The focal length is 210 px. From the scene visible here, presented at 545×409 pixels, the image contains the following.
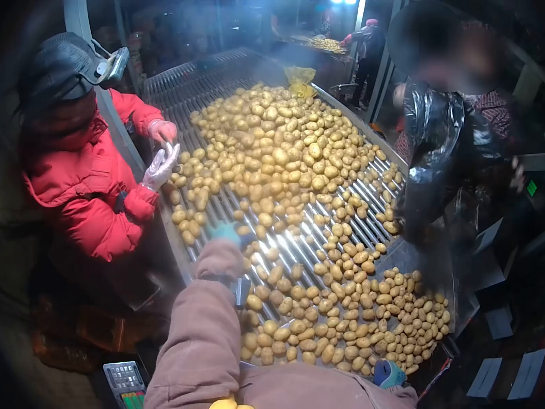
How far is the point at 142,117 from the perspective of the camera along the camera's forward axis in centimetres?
55.1

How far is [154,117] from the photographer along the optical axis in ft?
1.82

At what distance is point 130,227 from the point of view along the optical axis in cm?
47.8

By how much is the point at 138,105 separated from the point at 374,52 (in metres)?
2.27

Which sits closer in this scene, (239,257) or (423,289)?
(239,257)

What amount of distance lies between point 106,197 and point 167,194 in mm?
275

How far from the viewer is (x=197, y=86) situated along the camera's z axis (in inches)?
45.40

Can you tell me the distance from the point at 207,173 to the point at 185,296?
0.53 meters

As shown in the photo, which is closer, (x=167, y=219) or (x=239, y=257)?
(x=239, y=257)

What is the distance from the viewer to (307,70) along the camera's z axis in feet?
3.44

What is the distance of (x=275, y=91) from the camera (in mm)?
846

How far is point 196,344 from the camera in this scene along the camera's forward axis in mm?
229

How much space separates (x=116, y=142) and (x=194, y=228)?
0.38 m

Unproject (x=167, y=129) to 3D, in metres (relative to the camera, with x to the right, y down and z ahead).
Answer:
(-0.309, -0.218, 0.528)

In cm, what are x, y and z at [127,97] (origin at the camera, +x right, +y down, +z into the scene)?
(-52.9, -38.4, 54.6)

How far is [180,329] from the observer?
24.2cm

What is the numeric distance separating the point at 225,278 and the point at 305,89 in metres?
1.00

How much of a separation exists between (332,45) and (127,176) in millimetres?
2647

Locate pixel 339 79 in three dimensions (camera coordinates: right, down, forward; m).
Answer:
(0.721, -1.401, 1.938)

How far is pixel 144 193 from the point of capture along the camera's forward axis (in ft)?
1.65
